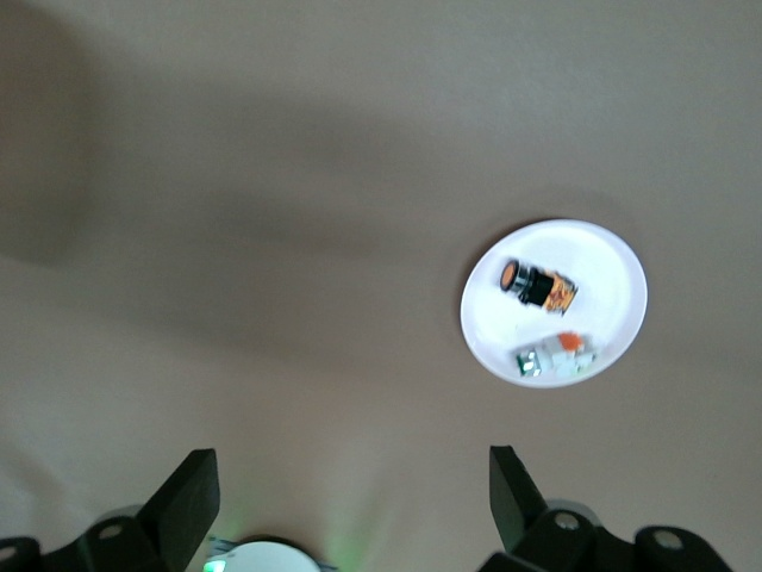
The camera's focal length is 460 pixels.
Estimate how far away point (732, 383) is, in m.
0.503
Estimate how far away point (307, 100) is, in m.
0.425
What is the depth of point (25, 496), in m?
0.646
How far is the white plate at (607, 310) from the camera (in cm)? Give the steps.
Physical size ≈ 18.6 cm
Edges: (461, 303), (645, 303)
Apparent size = 645 − 461 = 184 px
Distance from the camera = focal length × physical size / apparent size = 460 × 18.6 / 184 = 46.5 cm
